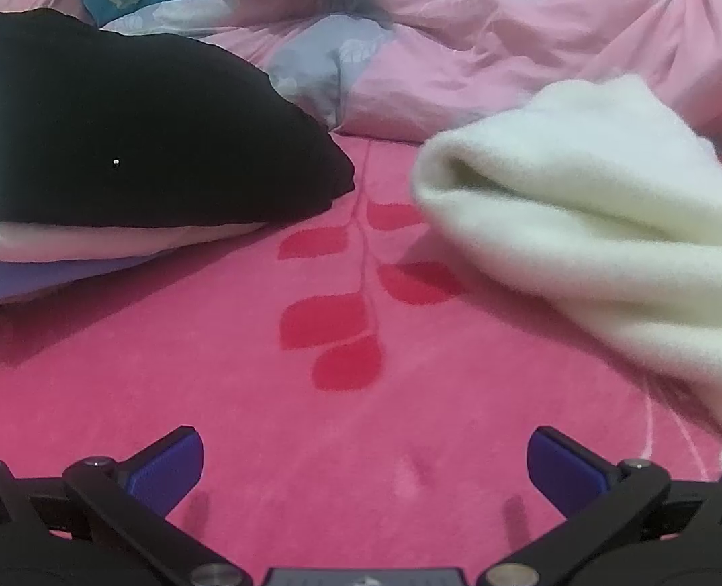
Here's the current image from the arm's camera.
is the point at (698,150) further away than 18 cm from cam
yes
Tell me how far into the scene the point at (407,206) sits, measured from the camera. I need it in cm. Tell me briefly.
Maybe 38.4 cm.
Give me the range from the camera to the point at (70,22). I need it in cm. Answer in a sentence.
The camera is 31.7 cm from the point at (70,22).
